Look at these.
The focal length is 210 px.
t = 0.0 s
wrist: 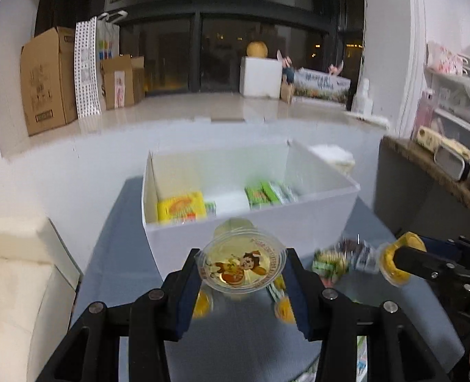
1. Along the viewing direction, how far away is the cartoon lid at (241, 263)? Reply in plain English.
The camera is 10.3 centimetres from the cartoon lid at (241, 263).
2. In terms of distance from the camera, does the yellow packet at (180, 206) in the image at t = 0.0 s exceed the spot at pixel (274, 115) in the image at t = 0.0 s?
No
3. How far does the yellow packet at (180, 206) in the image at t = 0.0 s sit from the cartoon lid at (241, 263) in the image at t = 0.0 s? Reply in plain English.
I'd say 28.0 centimetres.
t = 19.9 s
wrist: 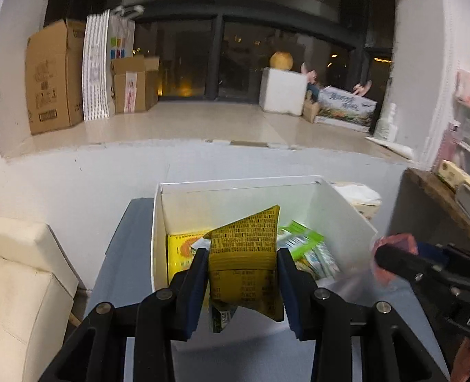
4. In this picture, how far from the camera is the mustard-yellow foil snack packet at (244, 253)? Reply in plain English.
Roughly 11.4 centimetres.
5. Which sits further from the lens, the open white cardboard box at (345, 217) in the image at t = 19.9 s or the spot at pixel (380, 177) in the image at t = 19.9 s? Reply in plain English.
The spot at pixel (380, 177) in the image at t = 19.9 s is more distant.
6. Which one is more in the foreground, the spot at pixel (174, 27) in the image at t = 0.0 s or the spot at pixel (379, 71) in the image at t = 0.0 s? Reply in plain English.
The spot at pixel (379, 71) in the image at t = 0.0 s, by the look of it.
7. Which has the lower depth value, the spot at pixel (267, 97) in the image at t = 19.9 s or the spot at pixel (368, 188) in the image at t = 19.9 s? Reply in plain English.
Looks like the spot at pixel (368, 188) in the image at t = 19.9 s.
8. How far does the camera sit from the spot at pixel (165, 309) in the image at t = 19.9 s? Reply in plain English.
Depth: 7.0 centimetres.
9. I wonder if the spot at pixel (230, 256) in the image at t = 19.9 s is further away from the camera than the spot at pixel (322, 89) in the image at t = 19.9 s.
No
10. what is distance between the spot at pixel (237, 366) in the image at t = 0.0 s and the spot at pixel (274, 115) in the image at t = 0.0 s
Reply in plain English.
~58.8 centimetres
